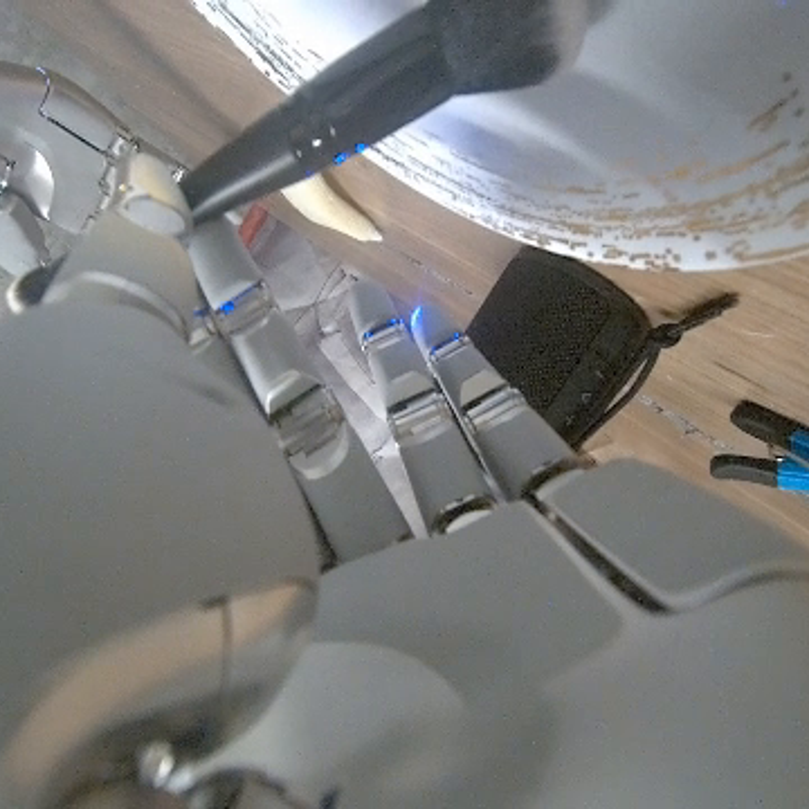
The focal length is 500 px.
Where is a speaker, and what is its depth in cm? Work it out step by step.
Position in the image: (558, 329)
Edges: (491, 293), (623, 386)
Size in the image = √((623 - 491)² + (386 - 293)²) = 161 px
Real size ≈ 7.3 cm
Distance = focal length · real size / size in the image = 500 · 7.3 / 161 = 22.7 cm
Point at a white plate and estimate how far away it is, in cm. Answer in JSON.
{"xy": [753, 126], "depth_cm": 9.8}
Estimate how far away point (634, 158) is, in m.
0.13
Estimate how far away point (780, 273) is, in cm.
14.2
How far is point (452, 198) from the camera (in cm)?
20.5
